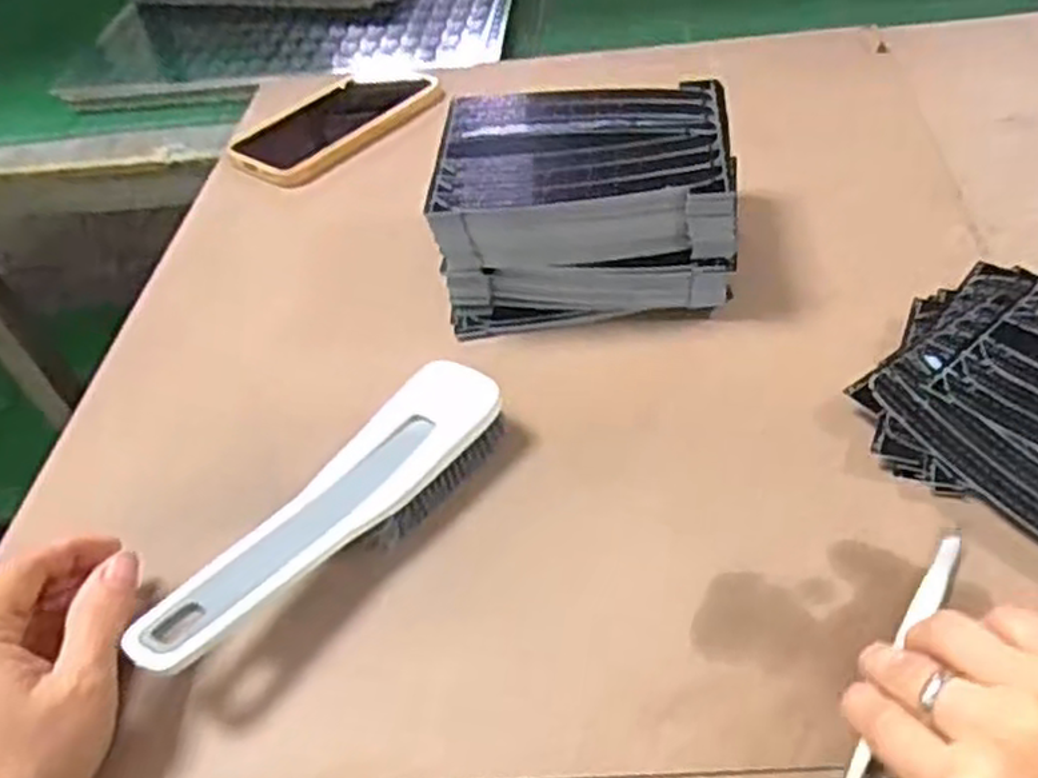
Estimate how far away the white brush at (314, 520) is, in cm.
41.4
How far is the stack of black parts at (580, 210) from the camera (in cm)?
53.2
